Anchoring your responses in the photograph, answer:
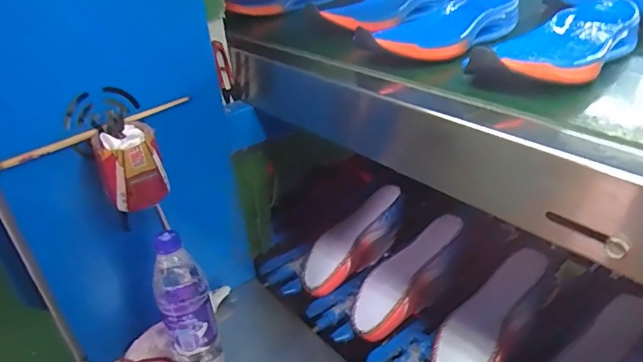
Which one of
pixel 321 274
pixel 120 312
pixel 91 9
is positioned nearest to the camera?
pixel 91 9

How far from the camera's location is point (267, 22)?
80.5 cm

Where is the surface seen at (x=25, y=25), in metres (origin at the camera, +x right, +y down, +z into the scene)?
(-0.385, -0.202, 0.603)

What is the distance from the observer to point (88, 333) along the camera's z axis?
2.355 feet

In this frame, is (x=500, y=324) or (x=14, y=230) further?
(x=500, y=324)

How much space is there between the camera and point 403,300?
2.309ft

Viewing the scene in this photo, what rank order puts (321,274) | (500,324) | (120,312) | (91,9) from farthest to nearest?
1. (321,274)
2. (120,312)
3. (500,324)
4. (91,9)

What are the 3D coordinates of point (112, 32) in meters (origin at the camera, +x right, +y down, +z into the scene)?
(-0.294, -0.208, 0.652)

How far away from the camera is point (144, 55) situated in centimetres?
74.3

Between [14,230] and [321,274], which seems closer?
[14,230]

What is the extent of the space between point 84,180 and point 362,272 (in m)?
0.478

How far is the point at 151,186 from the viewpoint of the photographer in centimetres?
54.8

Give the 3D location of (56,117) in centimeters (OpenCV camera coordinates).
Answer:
(-45.7, -11.0, 80.0)

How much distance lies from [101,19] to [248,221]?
14.23 inches

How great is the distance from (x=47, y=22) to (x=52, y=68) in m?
0.114

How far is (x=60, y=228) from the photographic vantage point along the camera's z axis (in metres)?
0.640

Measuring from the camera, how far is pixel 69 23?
61.3 centimetres

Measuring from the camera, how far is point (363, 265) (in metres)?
0.836

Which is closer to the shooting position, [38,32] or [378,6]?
[38,32]

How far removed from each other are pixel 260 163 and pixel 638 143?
544 millimetres

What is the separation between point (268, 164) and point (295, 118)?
0.375 feet

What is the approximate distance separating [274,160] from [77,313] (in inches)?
15.24

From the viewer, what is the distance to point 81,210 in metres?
0.632
